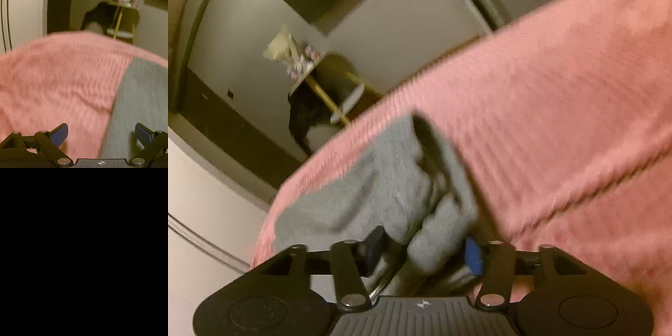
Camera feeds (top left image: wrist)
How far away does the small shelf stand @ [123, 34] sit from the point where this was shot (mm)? 1620
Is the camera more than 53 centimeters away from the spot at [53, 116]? no
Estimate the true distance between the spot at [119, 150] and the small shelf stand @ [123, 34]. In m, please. 1.746
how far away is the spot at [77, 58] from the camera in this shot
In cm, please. 40.8
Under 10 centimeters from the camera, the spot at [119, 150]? no
